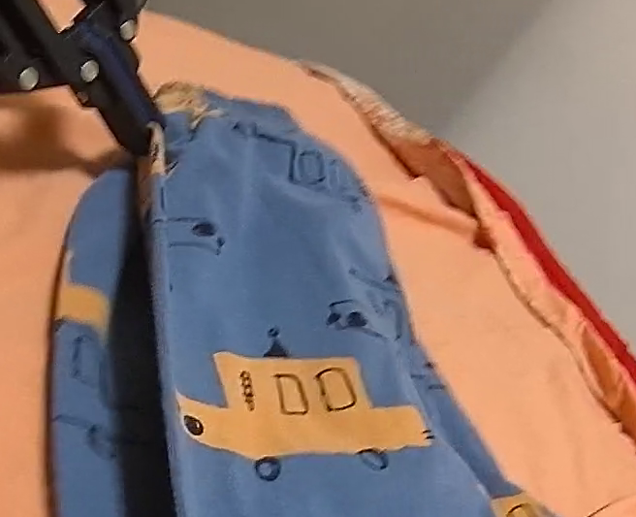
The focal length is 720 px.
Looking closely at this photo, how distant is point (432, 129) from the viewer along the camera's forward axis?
1.667m

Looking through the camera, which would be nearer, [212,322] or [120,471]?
[120,471]

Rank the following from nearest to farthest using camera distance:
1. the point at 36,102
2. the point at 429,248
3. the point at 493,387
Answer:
the point at 36,102 < the point at 493,387 < the point at 429,248

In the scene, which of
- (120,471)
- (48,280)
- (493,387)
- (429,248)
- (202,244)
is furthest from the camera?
(429,248)

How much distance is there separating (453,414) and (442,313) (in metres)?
0.103

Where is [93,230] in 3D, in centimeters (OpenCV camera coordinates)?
(-7.9, -1.2, 24.9)

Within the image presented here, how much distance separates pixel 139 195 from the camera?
0.271 meters

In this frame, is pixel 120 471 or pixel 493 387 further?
pixel 493 387

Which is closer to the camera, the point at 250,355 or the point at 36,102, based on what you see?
the point at 250,355

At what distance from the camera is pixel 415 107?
1.652 meters

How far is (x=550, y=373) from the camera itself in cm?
44.2

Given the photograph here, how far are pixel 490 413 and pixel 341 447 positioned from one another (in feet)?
0.483

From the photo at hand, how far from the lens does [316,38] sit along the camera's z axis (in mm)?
1645

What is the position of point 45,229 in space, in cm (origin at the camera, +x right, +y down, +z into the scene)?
(-9.6, -1.3, 24.5)

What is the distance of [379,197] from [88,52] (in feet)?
0.814

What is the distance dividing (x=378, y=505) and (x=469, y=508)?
4.1cm

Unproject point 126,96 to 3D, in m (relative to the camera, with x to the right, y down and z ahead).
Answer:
(-0.068, -0.062, 0.256)

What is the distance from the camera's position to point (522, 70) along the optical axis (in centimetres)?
154.5

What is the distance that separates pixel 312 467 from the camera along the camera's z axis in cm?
21.4

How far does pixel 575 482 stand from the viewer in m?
0.357

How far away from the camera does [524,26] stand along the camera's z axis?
154.1 cm

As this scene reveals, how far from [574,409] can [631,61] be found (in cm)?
119.9

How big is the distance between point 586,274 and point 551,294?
0.942 metres
